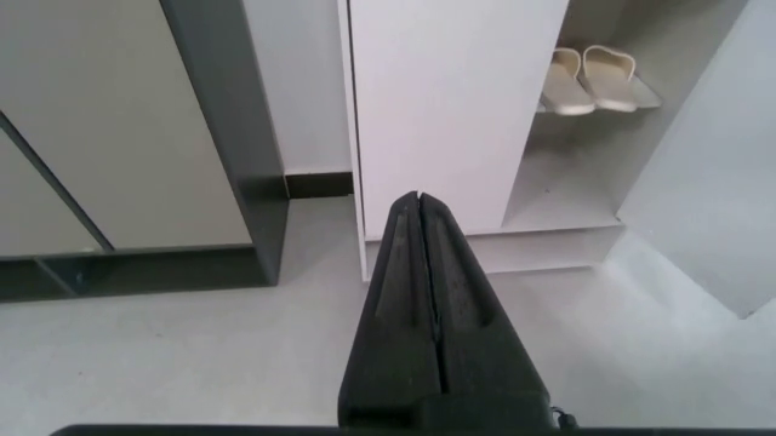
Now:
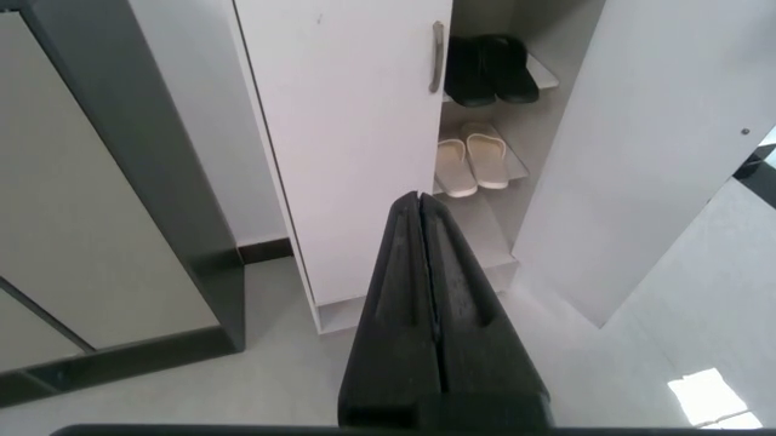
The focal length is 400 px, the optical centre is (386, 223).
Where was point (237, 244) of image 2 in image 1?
[285, 172]
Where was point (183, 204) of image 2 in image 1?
[230, 80]
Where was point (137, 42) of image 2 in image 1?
out of view
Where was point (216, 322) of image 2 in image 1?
[249, 240]
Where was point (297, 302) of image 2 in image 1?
[343, 244]
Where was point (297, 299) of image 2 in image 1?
[344, 241]
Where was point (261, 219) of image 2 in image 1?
[316, 145]
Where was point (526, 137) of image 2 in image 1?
[668, 52]
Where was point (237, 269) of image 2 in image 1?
[281, 201]
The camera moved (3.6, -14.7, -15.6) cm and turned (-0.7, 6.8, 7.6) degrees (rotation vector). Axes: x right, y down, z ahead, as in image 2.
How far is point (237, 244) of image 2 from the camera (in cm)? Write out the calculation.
Match in image 1: (285, 172)
Lens distortion: small
Without the rotation = (285, 172) rotated by (0.7, -6.8, -7.6) degrees = (226, 183)
Disparity in y = 183 − 244 = -61 px
Pixels from centre = 183 − 223 = -40 px
Depth = (focal length × move down − pixels from centre × move ahead) ÷ disparity = (400 × (-14.7) − (-40) × (-15.6)) ÷ (-61) = (-5880 − 624) ÷ (-61) = -6504 ÷ (-61) = 106.6 cm
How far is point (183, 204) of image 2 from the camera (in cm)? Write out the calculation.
Match in image 1: (230, 80)
Lens distortion: small
Without the rotation = (230, 80) rotated by (0.7, -6.8, -7.6) degrees = (152, 92)
Disparity in y = 92 − 204 = -112 px
Pixels from centre = 92 − 223 = -131 px
Depth = (focal length × move down − pixels from centre × move ahead) ÷ disparity = (400 × (-14.7) − (-131) × (-15.6)) ÷ (-112) = (-5880 − 2043.6) ÷ (-112) = -7923.6 ÷ (-112) = 70.7 cm
